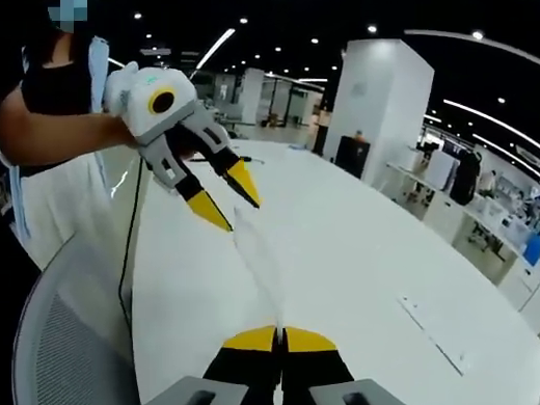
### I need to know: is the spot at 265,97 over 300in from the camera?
no

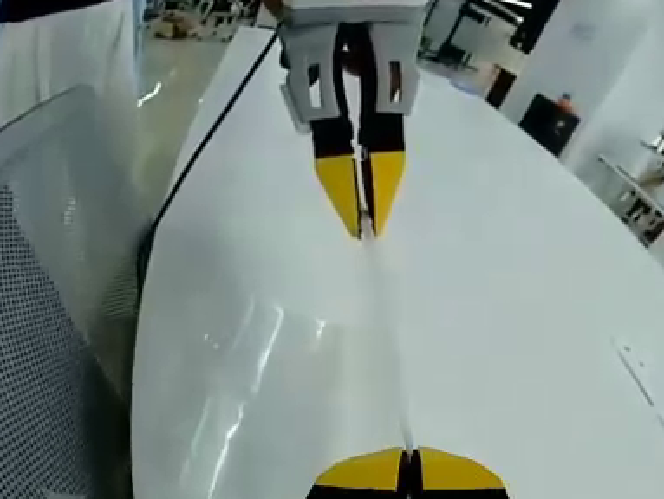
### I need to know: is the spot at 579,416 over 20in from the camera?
no

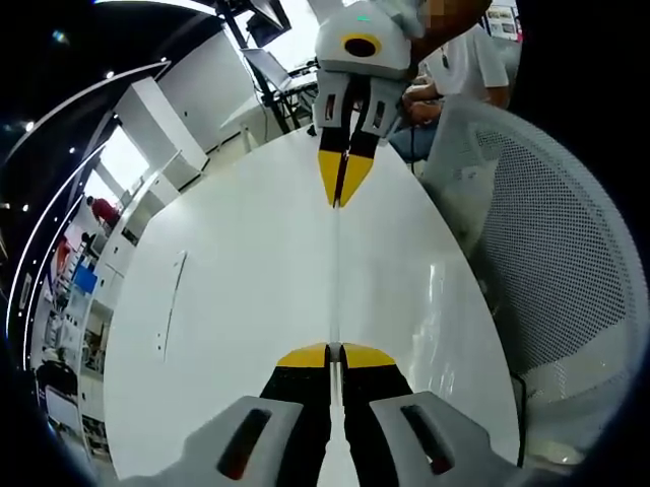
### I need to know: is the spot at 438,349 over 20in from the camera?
no

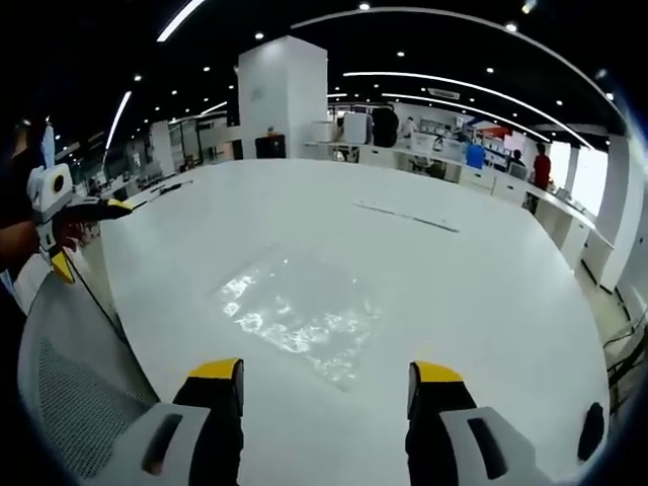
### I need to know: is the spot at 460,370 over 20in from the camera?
no

